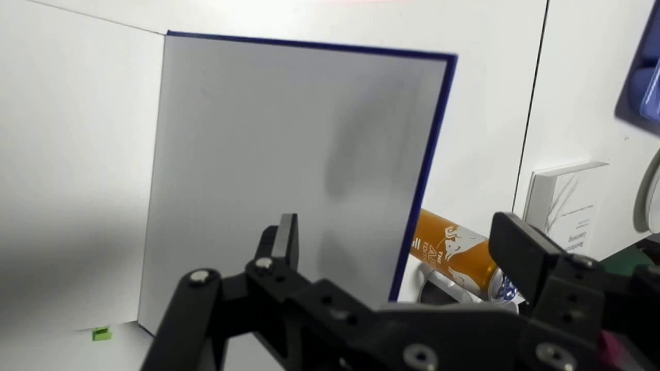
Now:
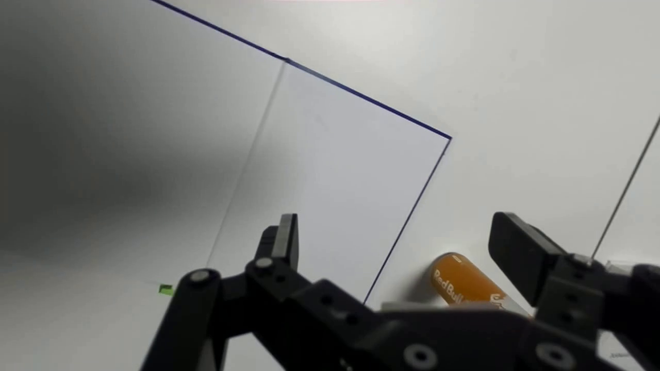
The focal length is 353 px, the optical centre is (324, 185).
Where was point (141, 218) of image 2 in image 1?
[46, 260]
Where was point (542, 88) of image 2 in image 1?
[439, 16]
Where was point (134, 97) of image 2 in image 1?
out of view
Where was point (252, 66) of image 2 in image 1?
[130, 49]
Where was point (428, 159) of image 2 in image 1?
hidden
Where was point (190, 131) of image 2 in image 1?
[76, 142]
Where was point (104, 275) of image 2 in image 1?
[20, 342]
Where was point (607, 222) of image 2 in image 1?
[526, 133]
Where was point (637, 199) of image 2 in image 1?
[543, 106]
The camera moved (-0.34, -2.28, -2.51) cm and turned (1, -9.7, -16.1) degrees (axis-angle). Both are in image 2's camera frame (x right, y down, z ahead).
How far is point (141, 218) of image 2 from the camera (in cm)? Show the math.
In image 1: (46, 260)
Lens distortion: small
With the camera's turn undone = (46, 260) rotated by (-1, 9.7, 16.1) degrees = (122, 194)
Parallax in y = 194 - 218 = -24 px
Pixels from centre = 194 - 185 = 9 px
Depth = (focal length * move down - pixels from centre * move ahead) / parallax = (353 * (-2.28) - 9 * (-2.51)) / (-24) = (-804.84 - (-22.59)) / (-24) = -782.25 / (-24) = 32.6 cm
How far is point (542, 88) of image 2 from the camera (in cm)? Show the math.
In image 1: (439, 16)
Lens distortion: small
With the camera's turn undone = (439, 16) rotated by (-1, 9.7, 16.1) degrees = (554, 59)
Parallax in y = 59 - 88 = -29 px
Pixels from centre = 59 - 185 = -126 px
Depth = (focal length * move down - pixels from centre * move ahead) / parallax = (353 * (-2.28) - (-126) * (-2.51)) / (-29) = (-804.84 - 316.26) / (-29) = -1121.1 / (-29) = 38.7 cm
